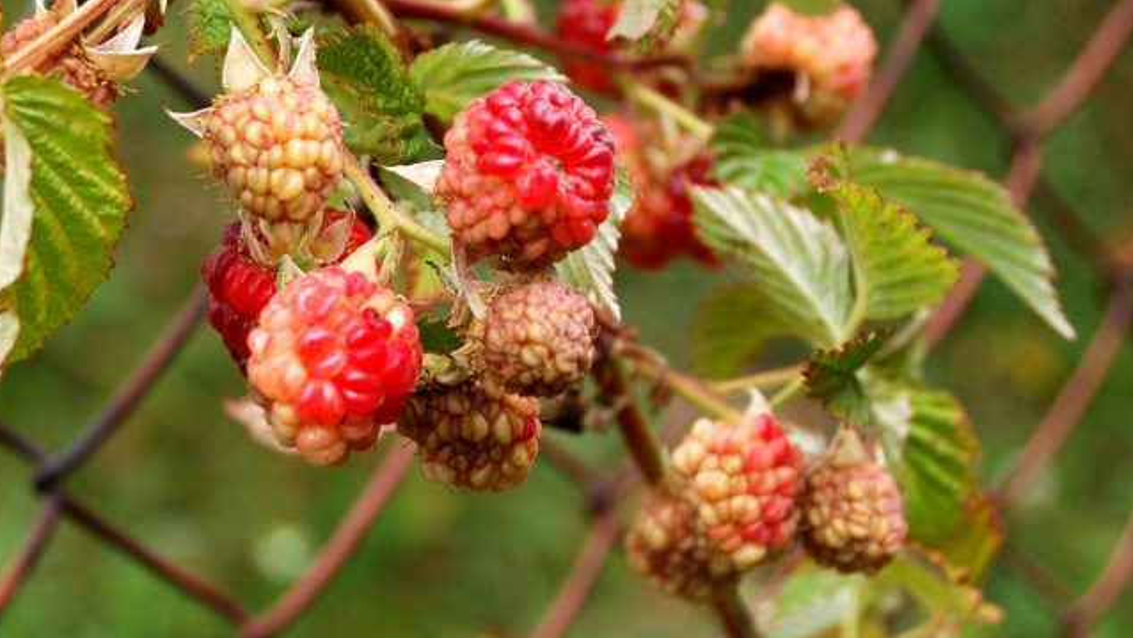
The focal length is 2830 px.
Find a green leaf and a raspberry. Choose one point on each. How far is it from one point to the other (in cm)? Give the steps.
Green leaf: at (43, 231), depth ≈ 26.2 cm
Raspberry: at (332, 361), depth ≈ 25.4 cm
Gap in the image plane ≈ 3.0 cm
Depth gap = 26.2 - 25.4 = 0.8 cm
Total distance = sqrt(gap in the image plane^2 + depth gap^2) = sqrt(3.0^2 + 0.8^2) = 3.1 cm
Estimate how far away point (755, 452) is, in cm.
33.4
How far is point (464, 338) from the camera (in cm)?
27.6
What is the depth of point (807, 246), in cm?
36.5
